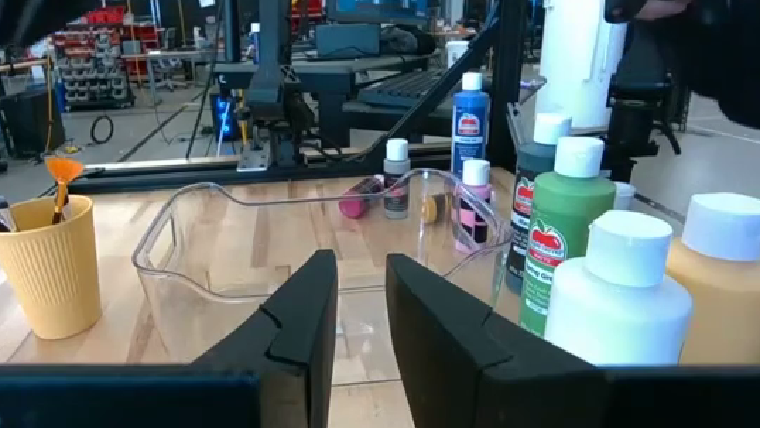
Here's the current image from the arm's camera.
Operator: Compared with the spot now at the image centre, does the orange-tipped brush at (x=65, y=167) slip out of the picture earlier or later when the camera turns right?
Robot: earlier
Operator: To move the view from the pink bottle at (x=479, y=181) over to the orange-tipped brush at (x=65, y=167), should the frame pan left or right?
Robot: left
